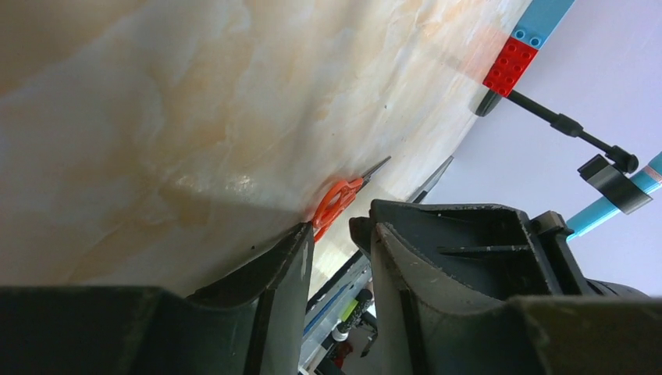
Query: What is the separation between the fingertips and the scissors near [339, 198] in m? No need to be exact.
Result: around 0.02m
